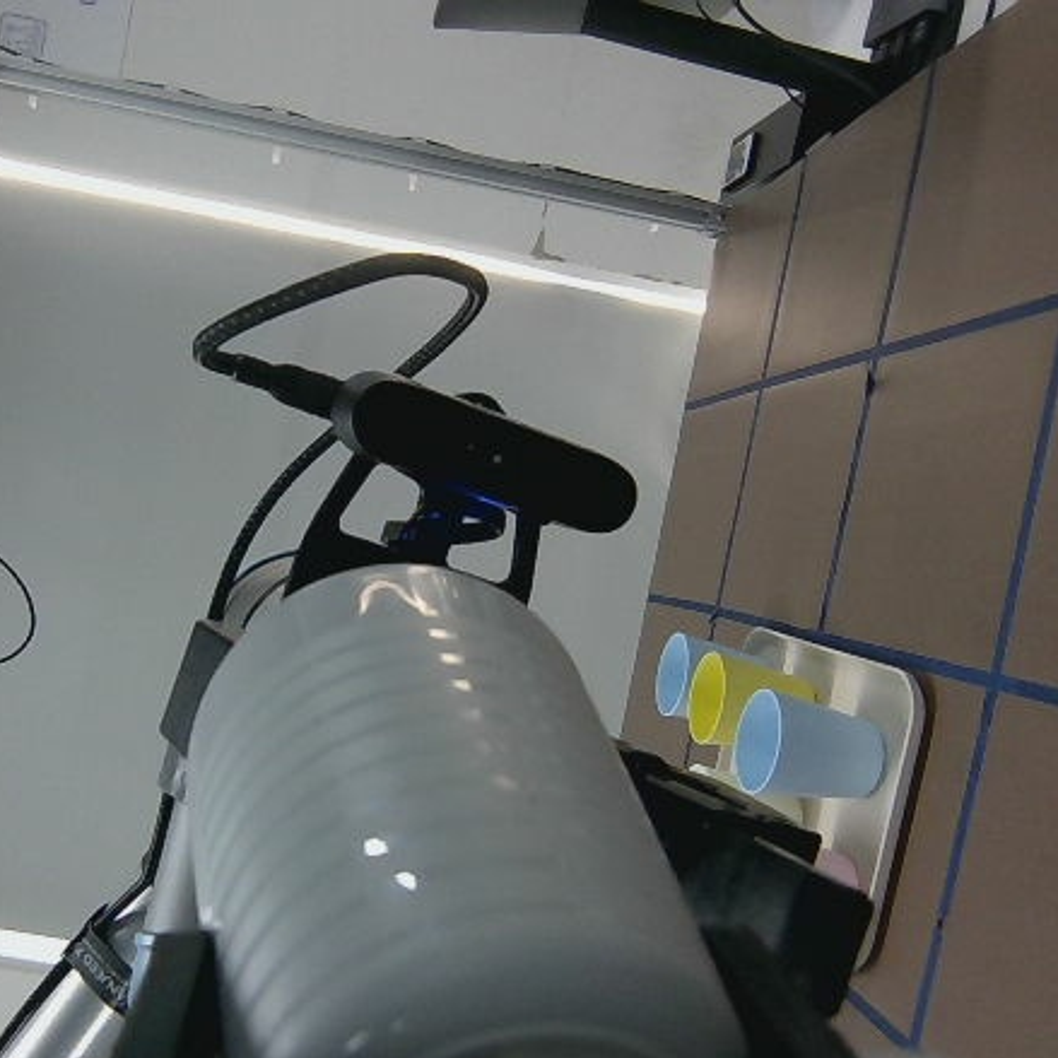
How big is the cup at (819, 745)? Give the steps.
Actual span ≈ 10.0 cm
Edge pixels: (736, 739), (882, 750)
Span in pixels = √((882 − 736)² + (750 − 739)²) = 146 px
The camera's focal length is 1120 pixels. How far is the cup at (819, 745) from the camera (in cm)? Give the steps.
Depth = focal length × actual span ÷ span in pixels = 1120 × 10.0 ÷ 146 = 76.7 cm
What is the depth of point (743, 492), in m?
1.152
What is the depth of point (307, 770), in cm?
13.8
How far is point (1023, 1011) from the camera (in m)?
0.610
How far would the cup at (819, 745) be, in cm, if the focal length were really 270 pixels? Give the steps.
Depth = focal length × actual span ÷ span in pixels = 270 × 10.0 ÷ 146 = 18.5 cm
